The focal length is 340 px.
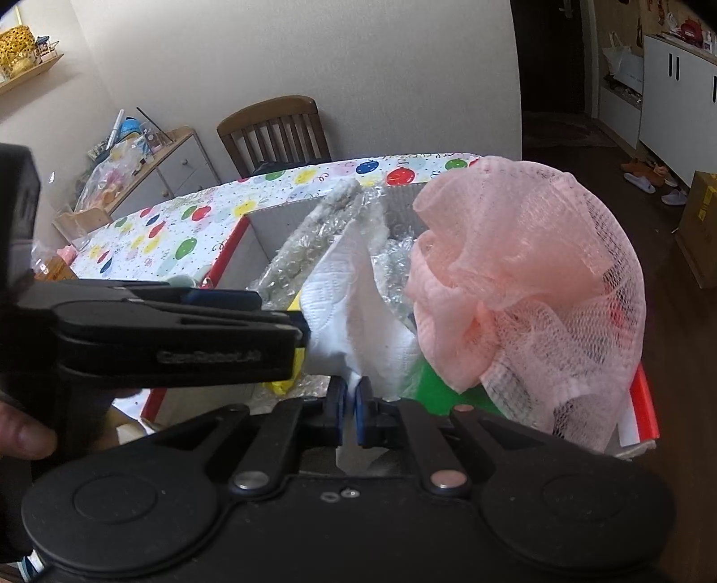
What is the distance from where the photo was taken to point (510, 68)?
0.807 metres

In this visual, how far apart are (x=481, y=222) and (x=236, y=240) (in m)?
0.220

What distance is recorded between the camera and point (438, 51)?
817mm

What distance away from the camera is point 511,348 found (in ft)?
0.380

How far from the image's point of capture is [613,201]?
1288 mm

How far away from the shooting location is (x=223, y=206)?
21.33 inches

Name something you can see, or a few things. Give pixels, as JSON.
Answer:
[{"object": "white paper towel", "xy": [354, 305]}, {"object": "pink mesh bath puff", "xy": [529, 286]}]

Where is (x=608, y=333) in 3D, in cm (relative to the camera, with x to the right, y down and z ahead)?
(9.6, 1.0, 9.8)

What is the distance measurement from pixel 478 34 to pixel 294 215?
3.335 ft

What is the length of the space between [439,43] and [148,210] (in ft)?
3.238

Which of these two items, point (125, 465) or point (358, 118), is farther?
point (358, 118)

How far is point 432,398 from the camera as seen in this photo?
15.6cm

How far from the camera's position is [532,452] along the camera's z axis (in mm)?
66

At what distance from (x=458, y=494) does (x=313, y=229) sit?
213mm

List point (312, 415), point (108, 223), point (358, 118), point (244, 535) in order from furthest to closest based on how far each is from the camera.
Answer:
point (358, 118), point (108, 223), point (312, 415), point (244, 535)

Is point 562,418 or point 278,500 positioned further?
point 562,418

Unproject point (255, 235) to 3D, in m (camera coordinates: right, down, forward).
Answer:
(-0.089, -0.066, 0.296)

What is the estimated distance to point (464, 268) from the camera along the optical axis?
109 mm
